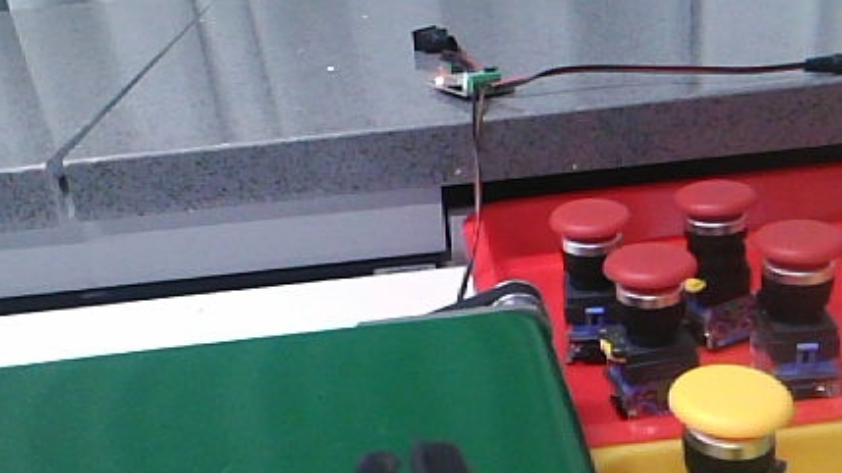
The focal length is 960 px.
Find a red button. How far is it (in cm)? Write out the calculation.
Pixel: (589, 218)
Edges: (550, 220), (627, 220)
Apparent size = 627 - 550 = 77 px
Actual size ~ 3.5 cm
Distance from the camera = focal length * actual size / apparent size = 960 * 3.5 / 77 = 43.6 cm
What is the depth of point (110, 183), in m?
0.563
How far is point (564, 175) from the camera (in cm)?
57.9
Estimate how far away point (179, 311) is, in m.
0.589
